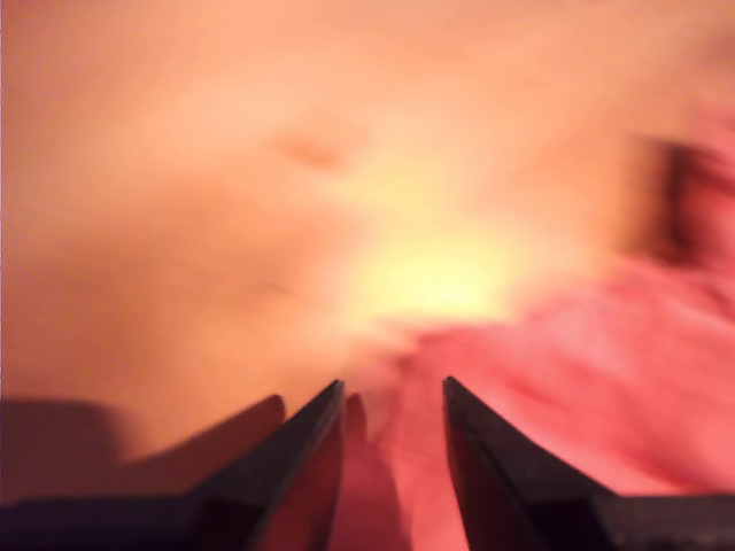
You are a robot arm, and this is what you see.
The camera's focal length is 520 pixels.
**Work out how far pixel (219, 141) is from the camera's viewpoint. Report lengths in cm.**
Around 18.0 cm.

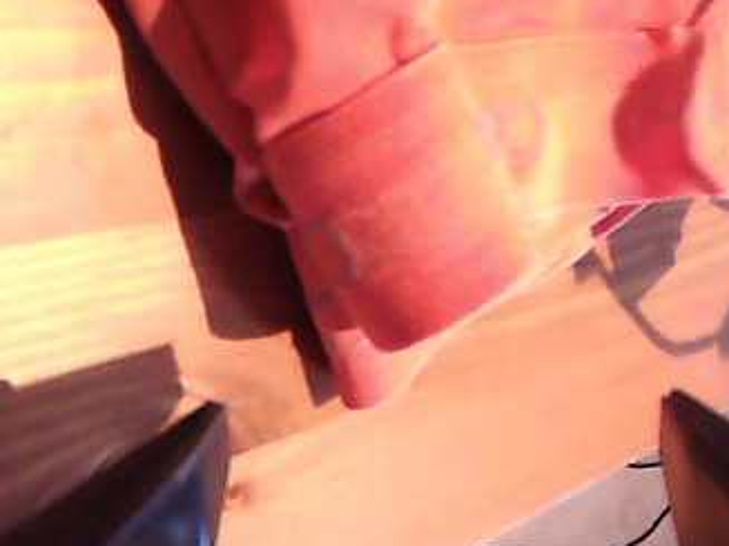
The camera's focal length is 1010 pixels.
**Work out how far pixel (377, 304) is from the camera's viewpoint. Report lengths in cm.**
Around 16.7 cm.

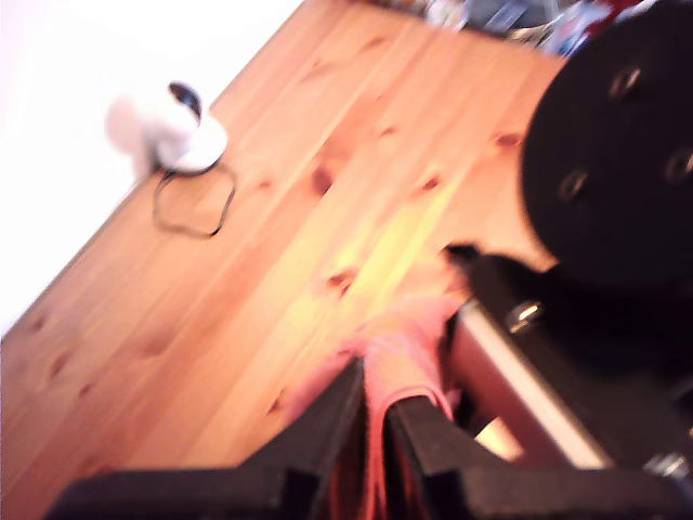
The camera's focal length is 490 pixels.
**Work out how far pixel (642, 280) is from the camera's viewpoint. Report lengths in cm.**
Around 9.9 cm.

